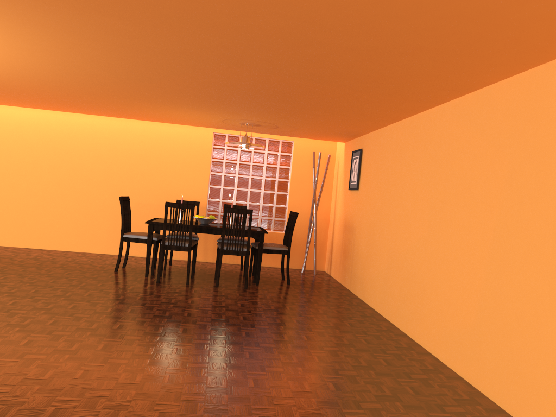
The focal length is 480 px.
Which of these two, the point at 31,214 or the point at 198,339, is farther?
the point at 31,214

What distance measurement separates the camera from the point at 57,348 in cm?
266

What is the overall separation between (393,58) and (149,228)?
10.6 ft

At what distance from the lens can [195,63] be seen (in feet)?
9.69

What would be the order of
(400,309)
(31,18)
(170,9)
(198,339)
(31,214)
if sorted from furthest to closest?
1. (31,214)
2. (400,309)
3. (198,339)
4. (31,18)
5. (170,9)

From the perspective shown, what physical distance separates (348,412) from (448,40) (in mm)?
1737

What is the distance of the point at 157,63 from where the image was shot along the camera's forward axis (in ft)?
9.97

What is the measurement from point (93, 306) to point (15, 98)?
2696mm

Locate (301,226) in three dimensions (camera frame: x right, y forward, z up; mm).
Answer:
(320, 6523, -246)

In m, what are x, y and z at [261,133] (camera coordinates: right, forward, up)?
(-0.21, 5.96, 0.93)

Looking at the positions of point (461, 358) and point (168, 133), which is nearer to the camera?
point (461, 358)

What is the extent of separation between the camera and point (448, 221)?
10.4 ft

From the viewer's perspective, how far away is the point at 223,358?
108 inches

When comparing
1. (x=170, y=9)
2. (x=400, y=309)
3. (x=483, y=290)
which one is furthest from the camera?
(x=400, y=309)

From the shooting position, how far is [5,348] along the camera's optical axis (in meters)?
2.58

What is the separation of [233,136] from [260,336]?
3.66m

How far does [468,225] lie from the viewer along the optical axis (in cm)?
291

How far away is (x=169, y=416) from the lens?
2.00 metres

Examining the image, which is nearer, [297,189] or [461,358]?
[461,358]

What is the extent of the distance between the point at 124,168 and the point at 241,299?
2.87m

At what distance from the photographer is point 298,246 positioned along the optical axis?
653 cm

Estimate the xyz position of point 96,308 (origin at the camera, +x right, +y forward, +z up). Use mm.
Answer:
(-1345, 3577, -740)

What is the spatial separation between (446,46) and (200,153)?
4.49 m
